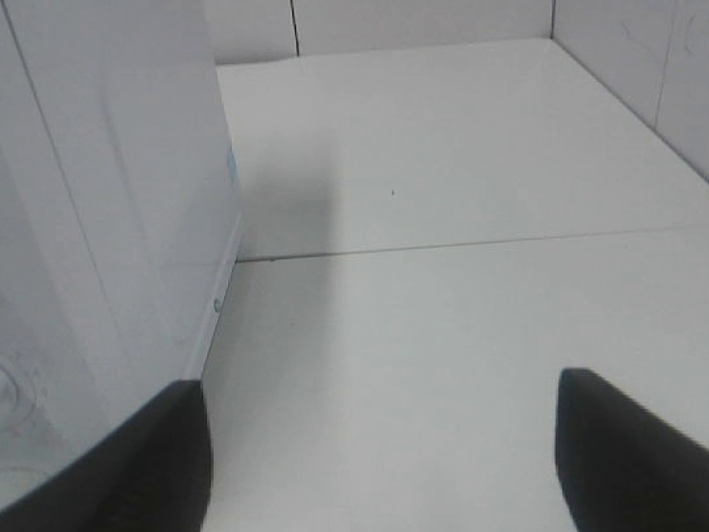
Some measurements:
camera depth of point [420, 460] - 0.33 m
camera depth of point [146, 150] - 0.31 m
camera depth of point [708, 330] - 0.42 m
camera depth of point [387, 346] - 0.41 m
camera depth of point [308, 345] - 0.41 m
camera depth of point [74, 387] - 0.25 m
